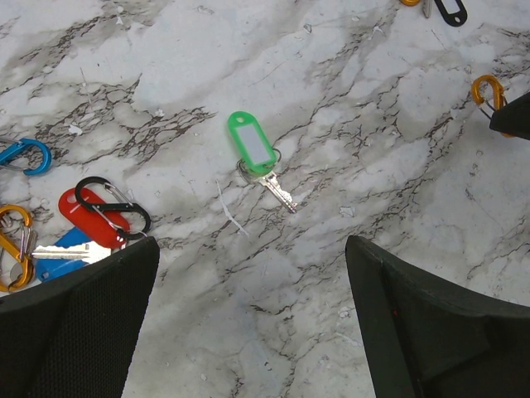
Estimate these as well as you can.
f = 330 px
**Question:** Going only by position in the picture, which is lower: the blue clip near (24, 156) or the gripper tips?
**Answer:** the gripper tips

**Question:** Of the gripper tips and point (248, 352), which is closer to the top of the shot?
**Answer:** the gripper tips

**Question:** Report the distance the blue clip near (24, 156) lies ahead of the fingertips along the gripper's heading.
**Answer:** around 0.075 m

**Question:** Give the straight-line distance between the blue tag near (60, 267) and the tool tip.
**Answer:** around 0.129 m

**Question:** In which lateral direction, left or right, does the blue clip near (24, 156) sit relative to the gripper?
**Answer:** left

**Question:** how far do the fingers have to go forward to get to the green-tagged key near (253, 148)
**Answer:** around 0.089 m

